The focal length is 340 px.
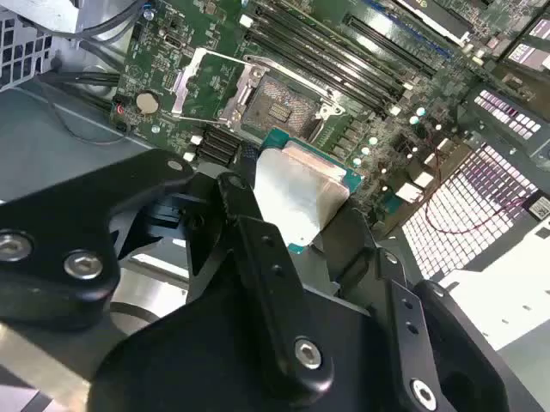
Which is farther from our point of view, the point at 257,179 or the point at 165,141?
the point at 165,141

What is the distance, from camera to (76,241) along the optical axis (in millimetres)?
63

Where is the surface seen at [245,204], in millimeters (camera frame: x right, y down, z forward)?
(-8, 0, 102)

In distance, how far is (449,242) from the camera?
0.938 ft

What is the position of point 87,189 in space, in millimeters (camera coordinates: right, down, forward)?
(-42, -3, 77)

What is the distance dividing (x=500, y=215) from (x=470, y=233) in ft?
0.09

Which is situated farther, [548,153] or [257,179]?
[548,153]

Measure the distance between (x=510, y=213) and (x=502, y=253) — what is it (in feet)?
0.12

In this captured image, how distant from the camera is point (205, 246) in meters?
0.10

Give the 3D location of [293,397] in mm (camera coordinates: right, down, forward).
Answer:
(3, 33, 58)

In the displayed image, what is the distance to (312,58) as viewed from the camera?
11.53 inches

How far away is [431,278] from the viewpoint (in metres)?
0.29

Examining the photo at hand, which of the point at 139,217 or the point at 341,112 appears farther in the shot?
the point at 341,112

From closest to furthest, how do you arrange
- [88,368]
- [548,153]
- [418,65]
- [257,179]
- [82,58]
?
1. [88,368]
2. [257,179]
3. [548,153]
4. [418,65]
5. [82,58]

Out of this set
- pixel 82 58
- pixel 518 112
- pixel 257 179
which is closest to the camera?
pixel 257 179

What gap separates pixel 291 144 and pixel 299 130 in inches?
7.98

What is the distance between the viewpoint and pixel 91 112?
0.33 m

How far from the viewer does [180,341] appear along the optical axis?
6.1cm

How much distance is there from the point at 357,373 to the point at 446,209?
0.27 m

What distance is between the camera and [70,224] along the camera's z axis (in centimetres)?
6.6

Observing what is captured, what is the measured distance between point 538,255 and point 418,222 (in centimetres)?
25.2

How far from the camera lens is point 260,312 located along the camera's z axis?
0.07 metres

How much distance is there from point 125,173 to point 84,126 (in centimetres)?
27.2
